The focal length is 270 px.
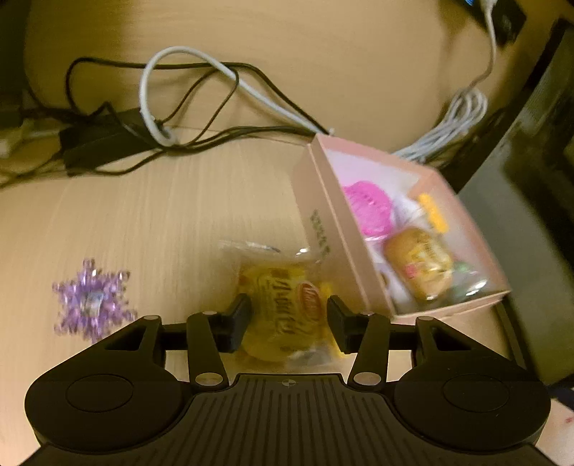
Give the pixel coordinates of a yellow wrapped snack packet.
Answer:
(287, 312)

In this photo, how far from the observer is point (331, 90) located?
0.312 meters

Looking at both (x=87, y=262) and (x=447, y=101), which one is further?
(x=447, y=101)

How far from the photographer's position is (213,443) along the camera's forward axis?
4.1 cm

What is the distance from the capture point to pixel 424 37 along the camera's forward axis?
244mm

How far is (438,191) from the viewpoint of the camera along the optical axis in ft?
1.074

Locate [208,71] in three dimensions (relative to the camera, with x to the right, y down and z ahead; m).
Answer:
(-0.087, -0.198, 0.267)

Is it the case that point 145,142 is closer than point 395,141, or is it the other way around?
point 145,142

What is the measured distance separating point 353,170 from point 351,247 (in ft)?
0.494

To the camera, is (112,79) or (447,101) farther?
(447,101)

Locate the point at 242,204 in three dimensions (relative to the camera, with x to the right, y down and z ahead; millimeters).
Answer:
(-41, -36, 273)

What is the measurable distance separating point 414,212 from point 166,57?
0.367 meters

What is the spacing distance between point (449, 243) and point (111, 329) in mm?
375

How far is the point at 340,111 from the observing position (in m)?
0.340

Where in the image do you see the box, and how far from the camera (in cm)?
(323, 201), 23.9 cm

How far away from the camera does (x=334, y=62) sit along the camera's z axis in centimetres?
27.9

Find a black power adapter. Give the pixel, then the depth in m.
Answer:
[104, 140], 0.228 m

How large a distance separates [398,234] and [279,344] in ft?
0.627

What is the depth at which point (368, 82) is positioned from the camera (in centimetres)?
30.6

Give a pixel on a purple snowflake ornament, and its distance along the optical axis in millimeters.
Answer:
[92, 301], 163 millimeters

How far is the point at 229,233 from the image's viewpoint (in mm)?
245
